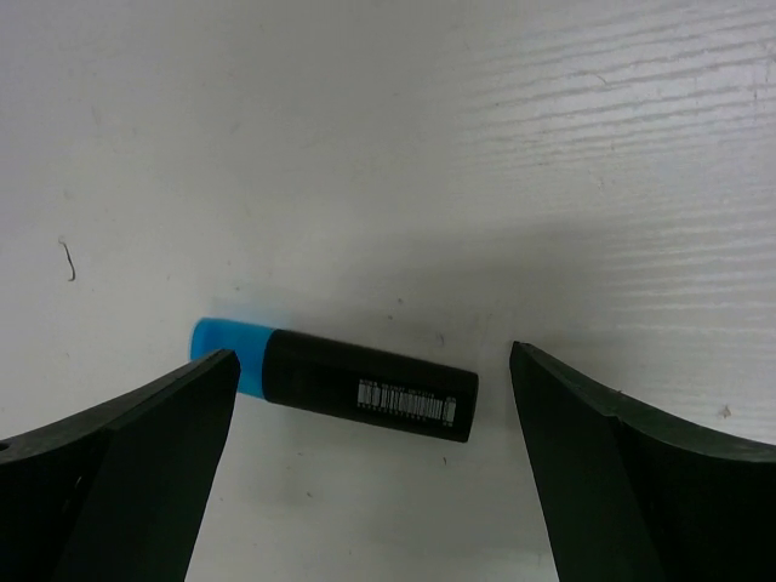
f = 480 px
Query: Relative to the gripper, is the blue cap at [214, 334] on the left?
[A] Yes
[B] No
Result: A
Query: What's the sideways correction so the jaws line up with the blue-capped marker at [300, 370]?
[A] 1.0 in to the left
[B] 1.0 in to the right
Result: A
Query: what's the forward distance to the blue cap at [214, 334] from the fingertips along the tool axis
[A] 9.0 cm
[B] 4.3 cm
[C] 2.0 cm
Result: C
